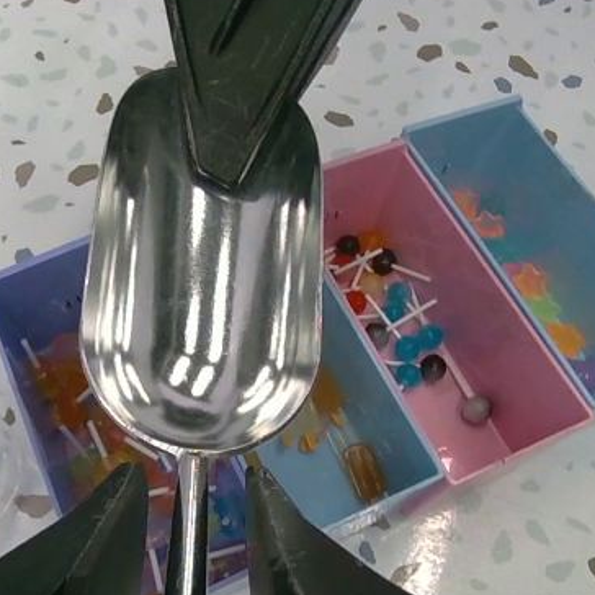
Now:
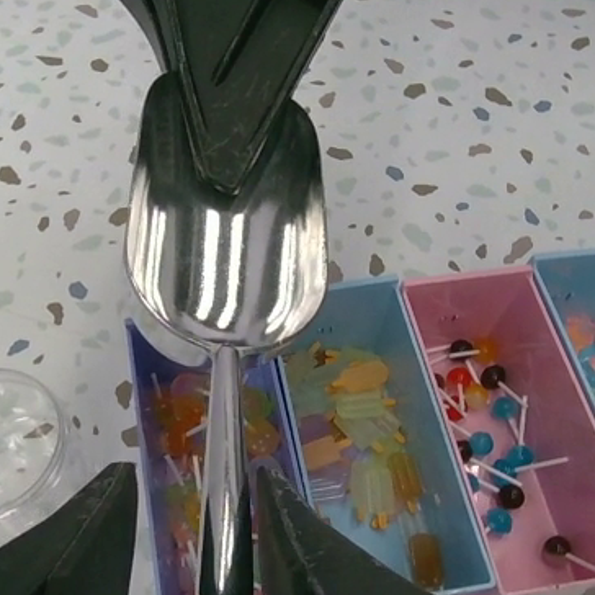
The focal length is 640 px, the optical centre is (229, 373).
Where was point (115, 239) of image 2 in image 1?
[73, 201]
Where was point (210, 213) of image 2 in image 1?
moved
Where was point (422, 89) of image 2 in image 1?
[439, 50]
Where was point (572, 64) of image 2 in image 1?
out of view
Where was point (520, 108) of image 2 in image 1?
[548, 81]
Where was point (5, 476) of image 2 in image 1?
out of view
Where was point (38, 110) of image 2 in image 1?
out of view
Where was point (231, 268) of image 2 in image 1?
moved
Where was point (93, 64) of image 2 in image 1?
out of view
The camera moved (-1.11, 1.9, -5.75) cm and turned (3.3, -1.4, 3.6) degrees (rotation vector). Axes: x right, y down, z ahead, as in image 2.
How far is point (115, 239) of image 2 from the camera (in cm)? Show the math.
In image 1: (73, 201)
Lens distortion: small
Corrected for the turn = (73, 201) rotated by (-3.3, 1.4, -3.6) degrees = (82, 250)
Disparity in x = 82 - 115 = -33 px
Pixels from centre = 82 - 229 = -147 px
Depth = (focal length × move right - pixels from centre × move ahead) / disparity = (640 × (-1.11) - (-147) × (-5.75)) / (-33) = (-710.4 - 845.25) / (-33) = -1555.65 / (-33) = 47.1 cm
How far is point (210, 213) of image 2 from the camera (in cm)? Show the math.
In image 1: it moved, so can't triangulate
Depth by eye ≈ 18.1 cm
